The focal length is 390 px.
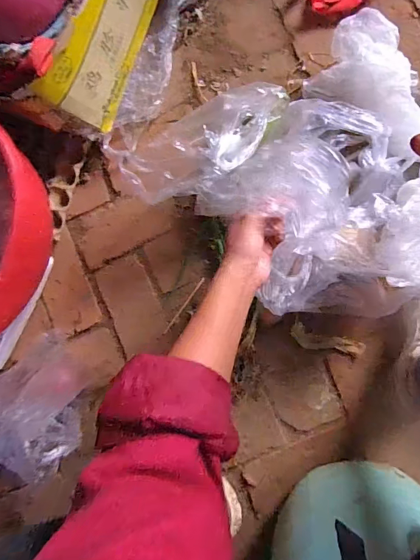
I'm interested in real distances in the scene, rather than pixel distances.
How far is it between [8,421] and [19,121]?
517 millimetres

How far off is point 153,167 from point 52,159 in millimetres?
291

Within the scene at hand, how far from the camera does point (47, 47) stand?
54.5 cm

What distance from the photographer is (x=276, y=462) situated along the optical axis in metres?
0.78

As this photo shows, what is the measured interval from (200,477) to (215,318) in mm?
149

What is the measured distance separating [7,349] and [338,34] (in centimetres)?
93.1

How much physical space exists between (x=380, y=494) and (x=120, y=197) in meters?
0.71

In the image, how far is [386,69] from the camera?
566mm

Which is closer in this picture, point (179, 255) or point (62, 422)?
point (62, 422)

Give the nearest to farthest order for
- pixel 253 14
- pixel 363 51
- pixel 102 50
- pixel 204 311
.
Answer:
pixel 204 311 → pixel 363 51 → pixel 102 50 → pixel 253 14

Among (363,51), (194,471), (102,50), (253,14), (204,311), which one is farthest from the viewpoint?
(253,14)

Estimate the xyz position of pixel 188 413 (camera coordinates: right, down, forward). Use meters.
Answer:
(-0.017, 0.119, 0.380)

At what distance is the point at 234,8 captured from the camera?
755mm

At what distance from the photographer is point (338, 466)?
0.70m

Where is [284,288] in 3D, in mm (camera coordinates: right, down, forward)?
(117, 10, 594)

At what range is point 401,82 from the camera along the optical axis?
0.57m

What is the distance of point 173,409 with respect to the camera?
37.6 centimetres

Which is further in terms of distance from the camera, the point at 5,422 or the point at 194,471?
the point at 5,422

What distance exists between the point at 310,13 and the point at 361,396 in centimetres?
76.8

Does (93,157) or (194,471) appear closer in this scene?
(194,471)

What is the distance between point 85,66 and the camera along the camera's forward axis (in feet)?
2.07

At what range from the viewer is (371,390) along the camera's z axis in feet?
2.45

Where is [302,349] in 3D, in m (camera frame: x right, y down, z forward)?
(0.182, 0.131, 0.758)
